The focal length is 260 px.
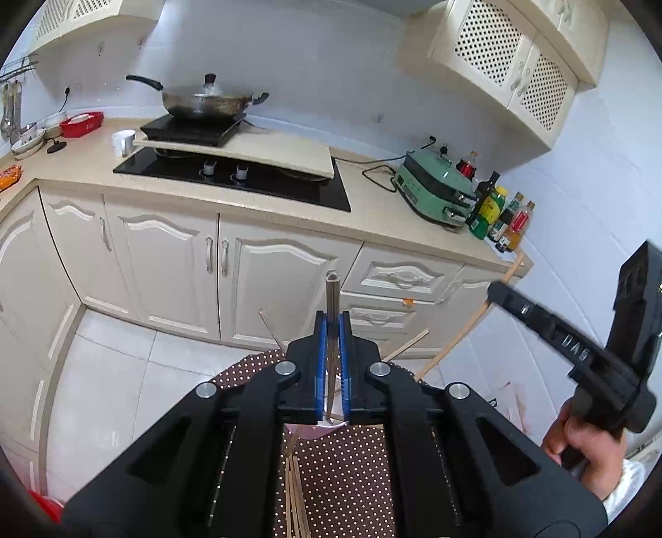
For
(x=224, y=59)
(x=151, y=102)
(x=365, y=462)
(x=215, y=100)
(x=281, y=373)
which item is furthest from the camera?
(x=151, y=102)

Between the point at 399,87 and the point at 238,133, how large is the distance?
702 mm

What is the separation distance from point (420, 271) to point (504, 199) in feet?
1.563

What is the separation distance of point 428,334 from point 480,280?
37.5 cm

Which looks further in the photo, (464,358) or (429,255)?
(464,358)

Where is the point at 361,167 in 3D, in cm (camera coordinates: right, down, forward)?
(12.7, -38.5, 107.0)

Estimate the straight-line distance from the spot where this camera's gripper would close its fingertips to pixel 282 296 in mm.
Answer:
730

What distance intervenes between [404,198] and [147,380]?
4.361ft

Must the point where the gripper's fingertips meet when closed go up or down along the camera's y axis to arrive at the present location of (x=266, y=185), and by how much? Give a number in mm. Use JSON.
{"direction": "up", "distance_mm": 233}

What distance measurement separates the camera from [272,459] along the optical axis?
0.046 metres

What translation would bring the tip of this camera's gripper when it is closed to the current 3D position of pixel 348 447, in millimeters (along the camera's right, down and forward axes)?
(26, 273, 195)

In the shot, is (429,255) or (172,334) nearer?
(429,255)

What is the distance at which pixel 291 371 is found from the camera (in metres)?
0.078

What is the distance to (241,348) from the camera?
1.079 m

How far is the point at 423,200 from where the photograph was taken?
834mm

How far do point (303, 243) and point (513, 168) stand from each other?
115.1cm

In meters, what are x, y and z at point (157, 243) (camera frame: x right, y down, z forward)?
(-0.525, -0.038, 0.636)

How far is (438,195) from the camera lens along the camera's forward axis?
798 mm

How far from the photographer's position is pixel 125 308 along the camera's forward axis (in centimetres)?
83.3

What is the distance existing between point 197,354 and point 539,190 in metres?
1.745

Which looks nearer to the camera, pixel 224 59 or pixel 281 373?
pixel 281 373

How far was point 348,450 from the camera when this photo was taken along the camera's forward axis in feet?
1.054

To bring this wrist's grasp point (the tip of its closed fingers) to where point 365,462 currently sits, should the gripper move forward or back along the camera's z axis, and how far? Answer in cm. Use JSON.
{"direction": "forward", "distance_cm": 17.7}

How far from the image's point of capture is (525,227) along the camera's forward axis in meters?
0.916

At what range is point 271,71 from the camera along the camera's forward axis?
821mm

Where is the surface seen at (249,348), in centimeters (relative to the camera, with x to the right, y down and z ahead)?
(-38.3, 42.8, 108.0)

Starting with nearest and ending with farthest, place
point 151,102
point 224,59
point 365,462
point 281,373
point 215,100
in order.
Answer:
point 281,373 → point 365,462 → point 215,100 → point 224,59 → point 151,102
